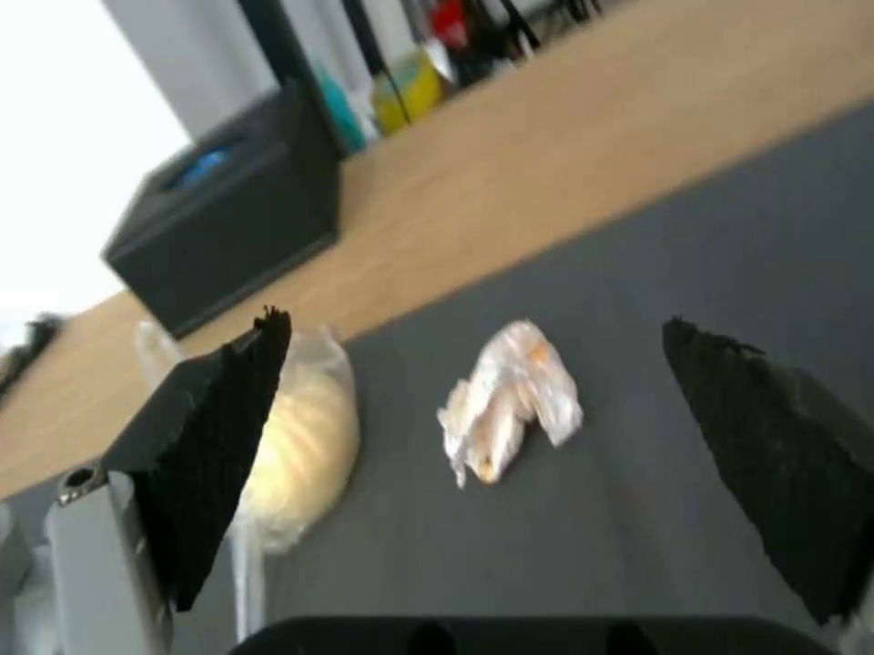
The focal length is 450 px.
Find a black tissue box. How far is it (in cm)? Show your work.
Location: (229, 226)
Edge pixels: (188, 148), (276, 277)
Apparent span = √((276 − 188)² + (277 − 148)²) = 156 px
Actual span ≈ 15.6 cm
Depth = focal length × actual span ÷ apparent span = 450 × 15.6 ÷ 156 = 45.0 cm
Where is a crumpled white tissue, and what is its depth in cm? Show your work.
Location: (510, 401)
Edge pixels: (442, 437), (564, 367)
Apparent span = √((564 − 442)² + (437 − 367)²) = 141 px
Actual span ≈ 7.2 cm
Depth = focal length × actual span ÷ apparent span = 450 × 7.2 ÷ 141 = 23.0 cm
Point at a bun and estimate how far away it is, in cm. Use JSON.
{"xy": [299, 446], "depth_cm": 25.2}
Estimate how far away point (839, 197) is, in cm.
25.0
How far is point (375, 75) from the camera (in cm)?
111.5
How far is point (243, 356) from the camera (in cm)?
9.7
